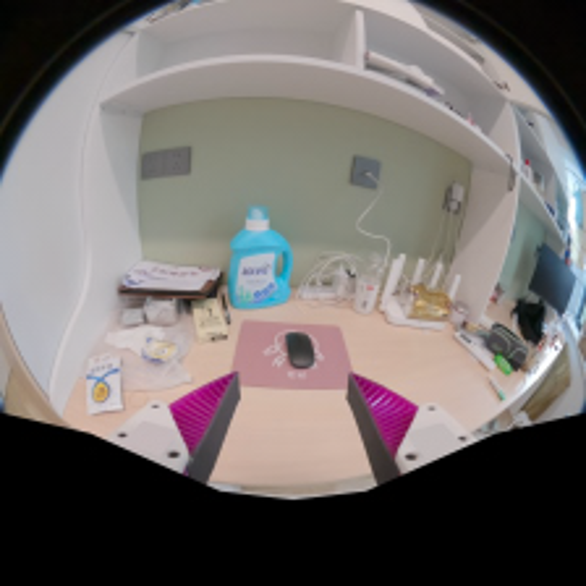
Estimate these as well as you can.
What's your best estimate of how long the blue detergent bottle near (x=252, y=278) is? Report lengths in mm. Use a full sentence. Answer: The true length of the blue detergent bottle near (x=252, y=278), not its pixel size, is 270 millimeters.
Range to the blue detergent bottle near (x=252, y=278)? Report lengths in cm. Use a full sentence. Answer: The depth of the blue detergent bottle near (x=252, y=278) is 59.3 centimeters.
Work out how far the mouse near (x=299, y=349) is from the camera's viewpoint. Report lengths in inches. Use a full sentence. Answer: The depth of the mouse near (x=299, y=349) is 19.7 inches.
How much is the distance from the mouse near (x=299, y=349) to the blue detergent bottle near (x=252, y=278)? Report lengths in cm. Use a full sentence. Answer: The distance separating the mouse near (x=299, y=349) and the blue detergent bottle near (x=252, y=278) is roughly 22.3 centimeters.
